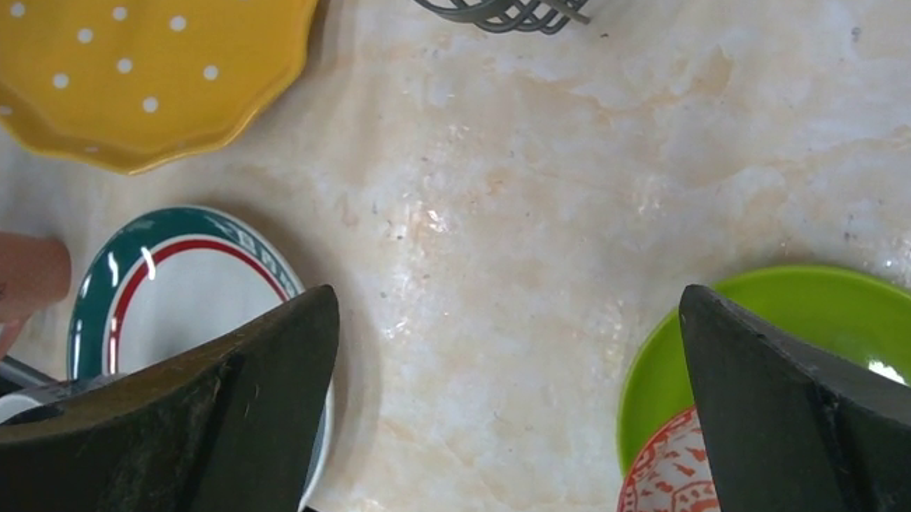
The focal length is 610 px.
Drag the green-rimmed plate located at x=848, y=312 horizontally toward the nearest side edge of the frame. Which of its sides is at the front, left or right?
right
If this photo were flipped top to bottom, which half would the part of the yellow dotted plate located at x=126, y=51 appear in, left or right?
left
